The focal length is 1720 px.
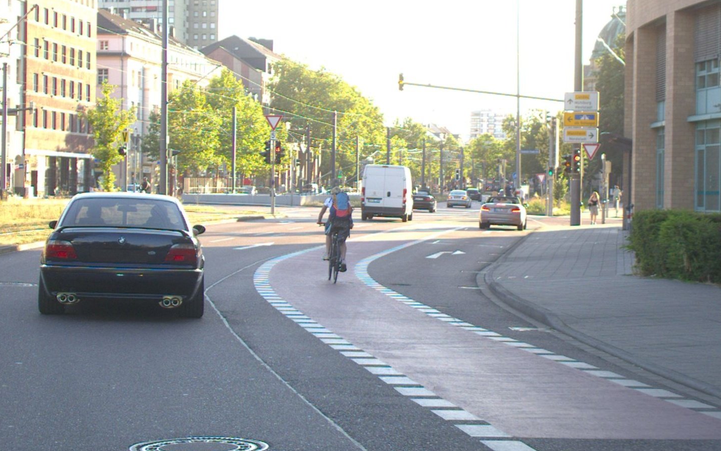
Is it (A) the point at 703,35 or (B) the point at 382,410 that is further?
(A) the point at 703,35

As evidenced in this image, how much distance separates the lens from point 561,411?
1151cm

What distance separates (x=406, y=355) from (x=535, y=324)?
17.1 feet

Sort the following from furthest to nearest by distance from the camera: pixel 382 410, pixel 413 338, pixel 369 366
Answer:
pixel 413 338, pixel 369 366, pixel 382 410

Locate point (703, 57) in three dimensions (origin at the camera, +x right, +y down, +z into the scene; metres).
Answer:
(10.25, -4.99, 51.58)

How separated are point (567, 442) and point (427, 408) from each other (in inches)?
59.9

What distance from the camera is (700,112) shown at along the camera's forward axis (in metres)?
51.6

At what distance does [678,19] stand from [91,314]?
130 ft

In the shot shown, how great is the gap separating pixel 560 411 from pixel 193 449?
3.08 m

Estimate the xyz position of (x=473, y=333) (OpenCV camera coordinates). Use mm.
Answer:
(1188, 1131, 18141)

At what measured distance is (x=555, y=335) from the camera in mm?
18420

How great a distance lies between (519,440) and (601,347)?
7183 millimetres

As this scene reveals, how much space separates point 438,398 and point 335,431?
195 cm

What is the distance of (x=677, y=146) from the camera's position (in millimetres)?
56188

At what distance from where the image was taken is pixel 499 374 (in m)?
13.8

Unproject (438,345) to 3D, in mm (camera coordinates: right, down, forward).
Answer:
(737, 1135, 16357)

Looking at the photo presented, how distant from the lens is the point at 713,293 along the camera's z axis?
2345cm

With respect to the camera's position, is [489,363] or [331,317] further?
[331,317]

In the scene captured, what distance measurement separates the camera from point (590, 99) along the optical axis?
254ft

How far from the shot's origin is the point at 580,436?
10332mm

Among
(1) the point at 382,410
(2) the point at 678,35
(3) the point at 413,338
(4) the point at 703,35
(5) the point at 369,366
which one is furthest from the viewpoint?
(2) the point at 678,35

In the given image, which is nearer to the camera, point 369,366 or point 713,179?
point 369,366

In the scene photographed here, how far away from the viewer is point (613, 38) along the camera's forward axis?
7690 cm
